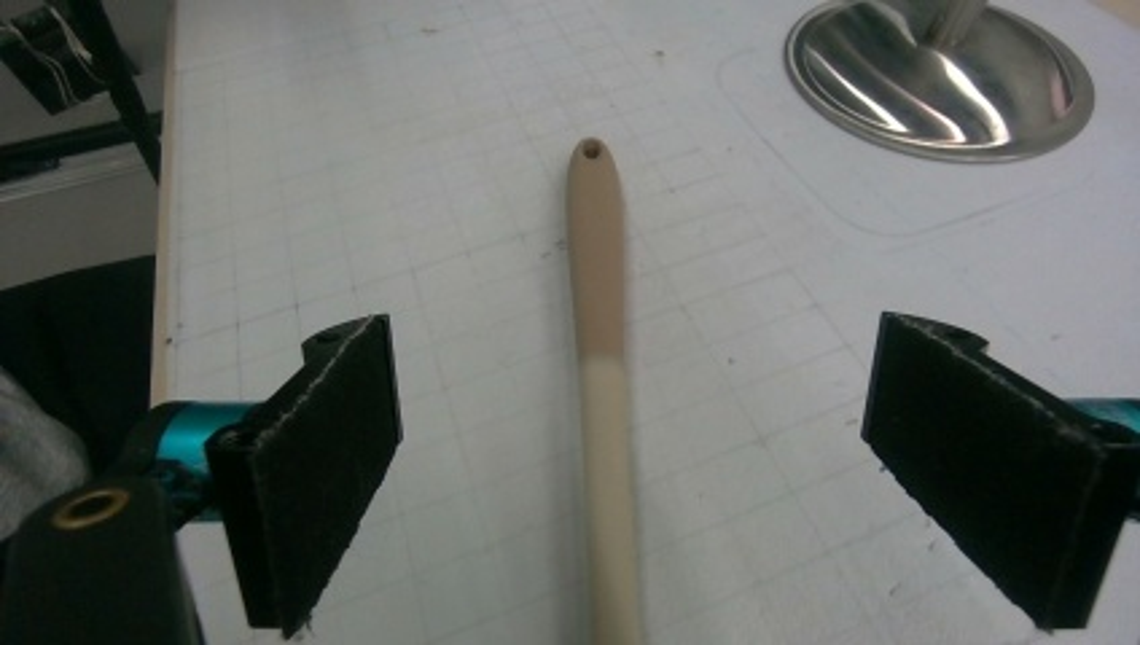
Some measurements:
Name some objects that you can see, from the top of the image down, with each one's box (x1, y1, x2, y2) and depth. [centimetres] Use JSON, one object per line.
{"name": "round metal stand base", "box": [785, 0, 1094, 161], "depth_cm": 27.9}
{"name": "wooden handle", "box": [567, 140, 643, 645], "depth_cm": 23.3}

